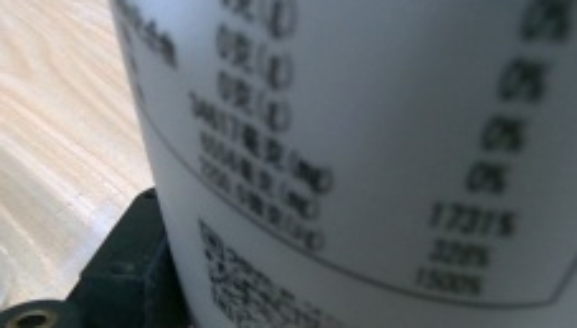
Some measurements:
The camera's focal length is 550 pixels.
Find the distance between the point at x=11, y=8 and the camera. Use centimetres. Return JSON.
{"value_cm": 33.1}

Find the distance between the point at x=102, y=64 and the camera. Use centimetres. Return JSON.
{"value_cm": 31.1}

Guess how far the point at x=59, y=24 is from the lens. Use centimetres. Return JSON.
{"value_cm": 33.0}

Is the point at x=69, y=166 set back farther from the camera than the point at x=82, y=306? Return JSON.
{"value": true}

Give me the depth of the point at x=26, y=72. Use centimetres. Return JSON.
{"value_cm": 29.3}

